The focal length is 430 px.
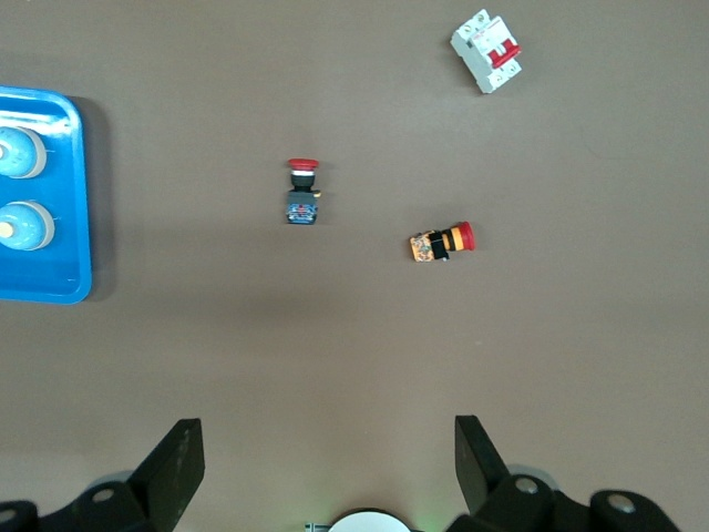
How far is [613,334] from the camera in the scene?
1.939ft

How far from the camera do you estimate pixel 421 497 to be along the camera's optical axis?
2.160ft

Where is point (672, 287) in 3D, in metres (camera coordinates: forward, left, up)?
(0.573, -0.427, -0.027)

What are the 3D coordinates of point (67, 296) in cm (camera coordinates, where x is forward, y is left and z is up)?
(55.5, 37.9, -3.8)

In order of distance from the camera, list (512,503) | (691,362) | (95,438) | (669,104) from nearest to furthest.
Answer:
(512,503) → (669,104) → (691,362) → (95,438)

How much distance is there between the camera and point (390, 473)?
64.9cm

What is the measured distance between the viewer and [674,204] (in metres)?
0.55

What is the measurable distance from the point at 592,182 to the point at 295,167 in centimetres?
37.5

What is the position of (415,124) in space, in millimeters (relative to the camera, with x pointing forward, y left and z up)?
(528, -73, 176)

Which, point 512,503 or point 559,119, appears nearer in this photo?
point 512,503

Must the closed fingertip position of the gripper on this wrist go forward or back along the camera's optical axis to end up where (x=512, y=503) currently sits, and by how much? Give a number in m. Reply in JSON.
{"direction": "back", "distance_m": 0.066}

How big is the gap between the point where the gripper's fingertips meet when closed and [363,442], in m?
0.51

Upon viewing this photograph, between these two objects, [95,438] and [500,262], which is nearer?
[500,262]

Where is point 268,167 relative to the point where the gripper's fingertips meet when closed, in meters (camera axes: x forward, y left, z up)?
(0.379, 0.101, 0.186)

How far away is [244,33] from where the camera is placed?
1.658 feet

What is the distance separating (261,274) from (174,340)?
162 millimetres

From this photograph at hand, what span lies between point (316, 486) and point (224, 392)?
205 millimetres

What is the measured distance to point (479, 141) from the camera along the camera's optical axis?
532 mm

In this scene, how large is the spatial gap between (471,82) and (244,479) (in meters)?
0.65

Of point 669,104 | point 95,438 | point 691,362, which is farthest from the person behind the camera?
point 95,438

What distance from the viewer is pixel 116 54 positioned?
0.51 meters

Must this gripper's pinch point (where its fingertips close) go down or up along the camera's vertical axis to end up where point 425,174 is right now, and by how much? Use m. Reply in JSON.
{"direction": "up", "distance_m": 0.178}

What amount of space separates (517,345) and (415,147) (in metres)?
0.30

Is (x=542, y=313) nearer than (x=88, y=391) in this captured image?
Yes

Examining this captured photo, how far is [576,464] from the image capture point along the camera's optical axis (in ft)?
2.10

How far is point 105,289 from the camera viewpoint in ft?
1.92

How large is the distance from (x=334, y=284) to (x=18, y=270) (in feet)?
1.41
